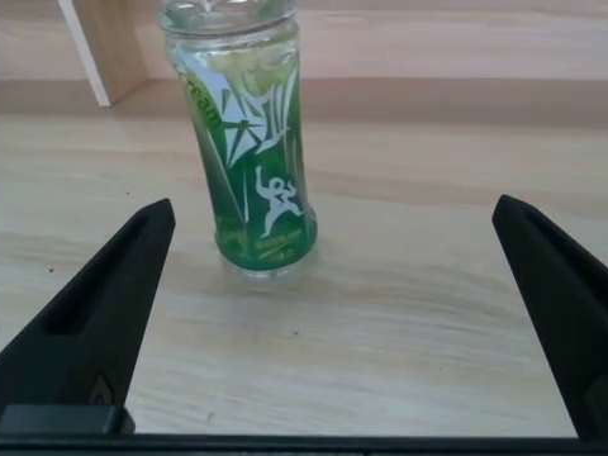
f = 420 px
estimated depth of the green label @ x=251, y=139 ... 208 mm
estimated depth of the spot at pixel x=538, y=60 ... 492 mm
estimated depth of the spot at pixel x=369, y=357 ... 237 mm
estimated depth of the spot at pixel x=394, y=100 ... 492 mm
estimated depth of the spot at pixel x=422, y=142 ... 414 mm
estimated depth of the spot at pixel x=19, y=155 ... 481 mm
